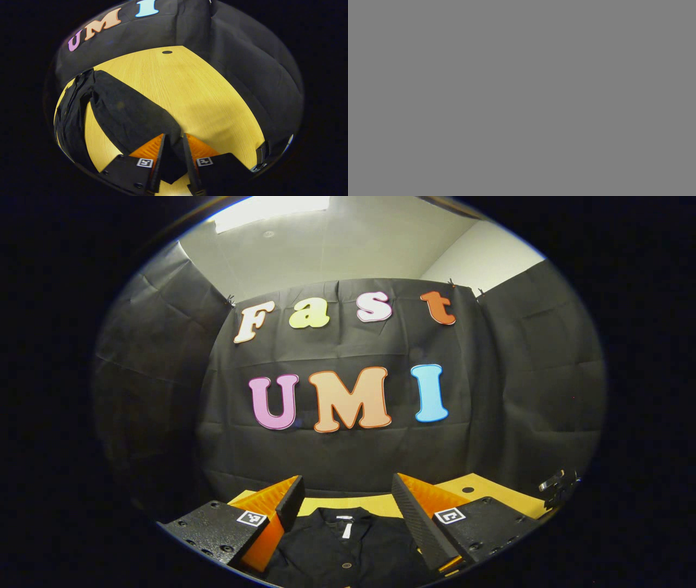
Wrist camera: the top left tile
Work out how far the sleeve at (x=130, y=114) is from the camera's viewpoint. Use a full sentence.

By my estimate, the sleeve at (x=130, y=114) is 6.8 inches from the camera.

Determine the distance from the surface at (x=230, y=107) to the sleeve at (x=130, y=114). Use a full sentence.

The segment joining the surface at (x=230, y=107) and the sleeve at (x=130, y=114) has a length of 8.9 inches.

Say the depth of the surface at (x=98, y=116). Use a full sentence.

The distance from the camera to the surface at (x=98, y=116) is 6.5 inches.

